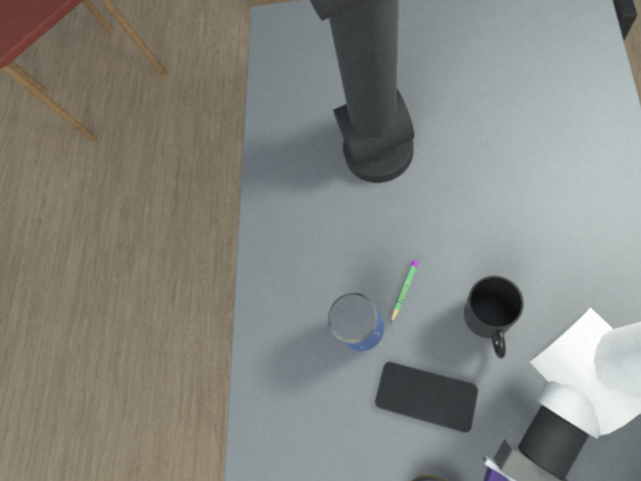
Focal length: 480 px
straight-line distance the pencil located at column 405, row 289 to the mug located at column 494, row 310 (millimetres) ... 148
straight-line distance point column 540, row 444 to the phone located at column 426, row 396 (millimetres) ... 206
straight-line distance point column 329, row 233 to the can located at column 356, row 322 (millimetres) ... 221
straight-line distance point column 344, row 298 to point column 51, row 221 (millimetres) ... 1580
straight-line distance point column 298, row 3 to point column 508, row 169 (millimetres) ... 597
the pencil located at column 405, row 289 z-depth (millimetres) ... 787
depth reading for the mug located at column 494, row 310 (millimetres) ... 749
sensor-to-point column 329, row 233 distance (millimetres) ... 861
